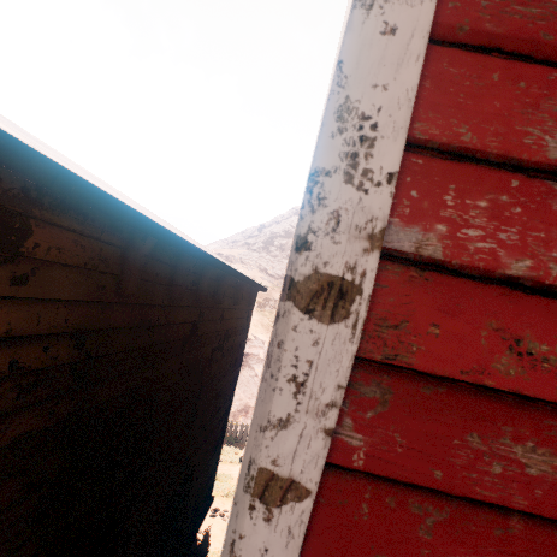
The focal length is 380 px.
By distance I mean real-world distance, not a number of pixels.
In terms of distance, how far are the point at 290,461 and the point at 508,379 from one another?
44cm

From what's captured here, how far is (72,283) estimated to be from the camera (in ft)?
8.07

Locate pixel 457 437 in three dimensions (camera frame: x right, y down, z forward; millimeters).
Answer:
(348, 310, 709)

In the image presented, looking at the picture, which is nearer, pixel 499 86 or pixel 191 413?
pixel 499 86

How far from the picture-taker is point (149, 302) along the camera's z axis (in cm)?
366

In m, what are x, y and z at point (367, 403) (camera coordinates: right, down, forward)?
(0.18, 0.25, 0.73)

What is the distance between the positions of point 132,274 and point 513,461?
9.39 ft

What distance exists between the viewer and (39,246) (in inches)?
83.2

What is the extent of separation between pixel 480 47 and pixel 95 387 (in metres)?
3.14

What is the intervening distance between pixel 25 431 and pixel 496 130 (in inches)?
106

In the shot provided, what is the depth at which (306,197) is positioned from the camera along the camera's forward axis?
0.75m

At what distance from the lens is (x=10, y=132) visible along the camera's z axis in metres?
1.58

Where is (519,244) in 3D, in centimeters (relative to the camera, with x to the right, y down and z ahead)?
(46, -6, 73)

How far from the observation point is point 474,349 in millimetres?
719

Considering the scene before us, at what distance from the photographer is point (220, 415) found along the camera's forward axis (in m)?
9.06

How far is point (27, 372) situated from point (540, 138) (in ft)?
8.28

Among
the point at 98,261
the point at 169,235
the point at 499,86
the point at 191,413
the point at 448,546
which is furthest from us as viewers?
the point at 191,413

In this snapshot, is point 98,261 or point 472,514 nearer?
point 472,514

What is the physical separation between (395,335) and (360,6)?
61 cm

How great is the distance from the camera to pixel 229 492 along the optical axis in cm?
1260

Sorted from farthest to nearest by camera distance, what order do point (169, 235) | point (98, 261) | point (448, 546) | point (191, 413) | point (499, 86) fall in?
point (191, 413) → point (169, 235) → point (98, 261) → point (499, 86) → point (448, 546)

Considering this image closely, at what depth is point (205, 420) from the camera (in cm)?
734

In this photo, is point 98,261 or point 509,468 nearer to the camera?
point 509,468
